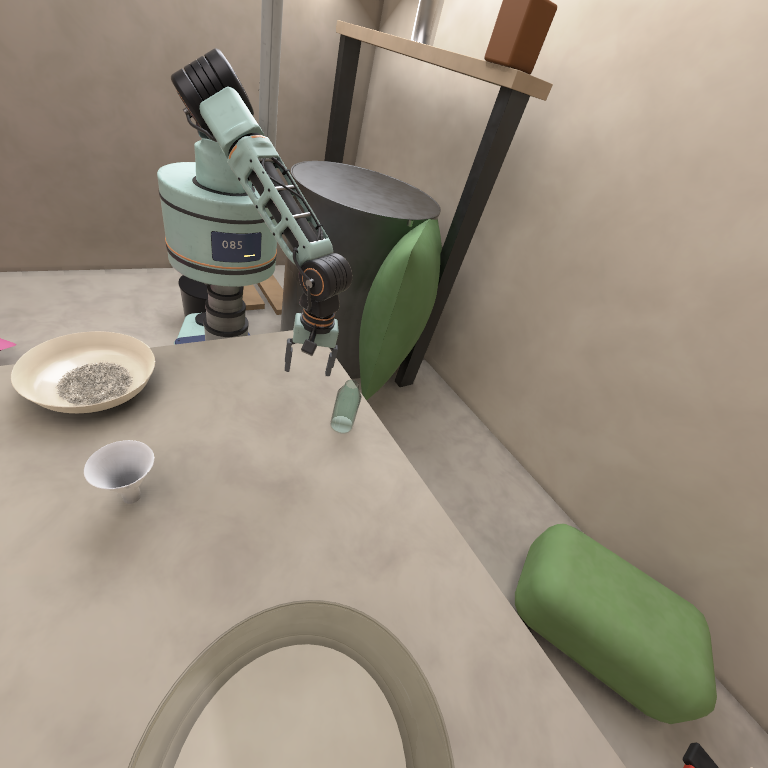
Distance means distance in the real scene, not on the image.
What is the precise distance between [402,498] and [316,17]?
8.446ft

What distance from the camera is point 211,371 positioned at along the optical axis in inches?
42.90

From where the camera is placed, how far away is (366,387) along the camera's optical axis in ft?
5.781

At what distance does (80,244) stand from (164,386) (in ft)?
6.036

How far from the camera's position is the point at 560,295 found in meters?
1.613

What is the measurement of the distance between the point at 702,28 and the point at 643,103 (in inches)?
7.79

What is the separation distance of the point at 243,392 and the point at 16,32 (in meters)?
1.958

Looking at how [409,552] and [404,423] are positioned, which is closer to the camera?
[409,552]

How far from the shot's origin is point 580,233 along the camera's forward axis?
149.5cm

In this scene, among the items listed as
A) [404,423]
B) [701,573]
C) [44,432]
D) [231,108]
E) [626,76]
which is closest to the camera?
[231,108]

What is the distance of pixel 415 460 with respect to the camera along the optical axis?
1.813 meters

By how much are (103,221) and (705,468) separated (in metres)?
3.129

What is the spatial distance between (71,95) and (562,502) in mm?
3049

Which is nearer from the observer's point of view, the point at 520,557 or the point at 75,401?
the point at 75,401

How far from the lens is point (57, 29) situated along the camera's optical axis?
1614 millimetres

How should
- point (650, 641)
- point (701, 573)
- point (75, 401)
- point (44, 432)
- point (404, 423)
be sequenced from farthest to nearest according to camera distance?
point (404, 423) → point (701, 573) → point (650, 641) → point (75, 401) → point (44, 432)

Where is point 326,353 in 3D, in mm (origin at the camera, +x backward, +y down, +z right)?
(-1285, -105, -199)

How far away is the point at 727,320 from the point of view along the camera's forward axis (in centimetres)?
117.9

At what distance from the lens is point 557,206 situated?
1550 mm

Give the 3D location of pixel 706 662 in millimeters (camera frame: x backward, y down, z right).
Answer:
(-1155, 866, 1003)

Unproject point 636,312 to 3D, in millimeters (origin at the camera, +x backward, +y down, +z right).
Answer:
(-1385, -266, 941)

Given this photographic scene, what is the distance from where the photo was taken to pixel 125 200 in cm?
213.5
